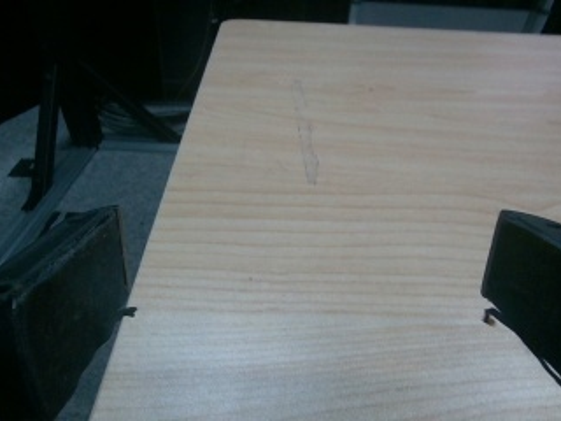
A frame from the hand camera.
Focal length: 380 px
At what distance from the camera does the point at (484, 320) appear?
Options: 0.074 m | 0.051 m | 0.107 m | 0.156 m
0.156 m
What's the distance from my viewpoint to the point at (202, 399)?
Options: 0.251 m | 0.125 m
0.125 m
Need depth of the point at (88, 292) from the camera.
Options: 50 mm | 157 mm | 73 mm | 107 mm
73 mm
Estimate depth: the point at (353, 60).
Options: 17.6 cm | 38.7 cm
38.7 cm
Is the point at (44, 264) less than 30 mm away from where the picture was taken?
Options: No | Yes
No
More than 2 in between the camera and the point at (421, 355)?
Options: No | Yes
Yes
